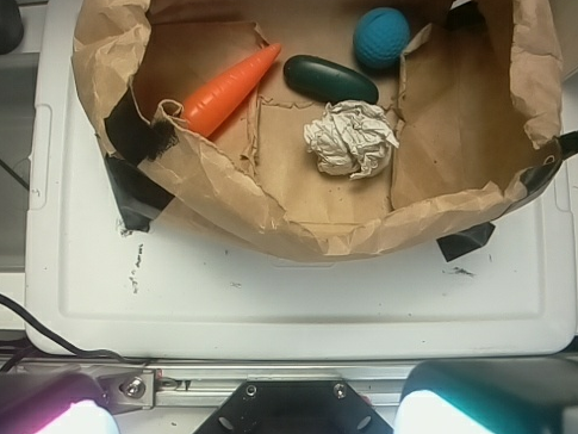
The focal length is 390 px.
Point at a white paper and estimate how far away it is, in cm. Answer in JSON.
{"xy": [353, 138], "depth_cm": 25.5}
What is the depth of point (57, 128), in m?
0.295
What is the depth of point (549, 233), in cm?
28.2
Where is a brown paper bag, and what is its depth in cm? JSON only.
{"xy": [237, 196], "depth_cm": 16.2}
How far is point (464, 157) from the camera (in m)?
0.285
